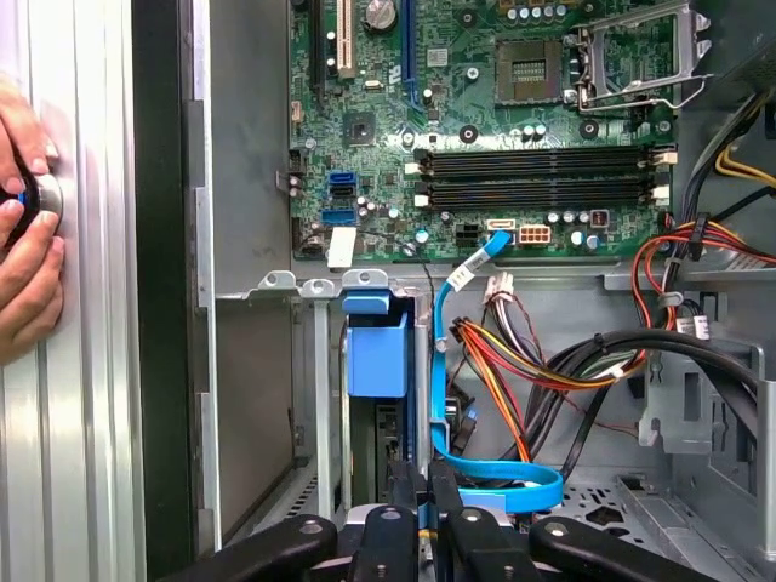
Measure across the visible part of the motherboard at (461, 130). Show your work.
Real size ≈ 24.3 cm
Endpoints: (290, 130), (673, 130)
Apparent size = 673 - 290 = 383 px
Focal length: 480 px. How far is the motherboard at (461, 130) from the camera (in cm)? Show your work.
Depth = focal length × real size / apparent size = 480 × 24.3 / 383 = 30.5 cm
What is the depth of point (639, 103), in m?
0.281
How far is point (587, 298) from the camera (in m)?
0.312
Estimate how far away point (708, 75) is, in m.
0.264
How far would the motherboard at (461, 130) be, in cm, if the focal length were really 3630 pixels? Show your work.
Depth = focal length × real size / apparent size = 3630 × 24.3 / 383 = 230.3 cm
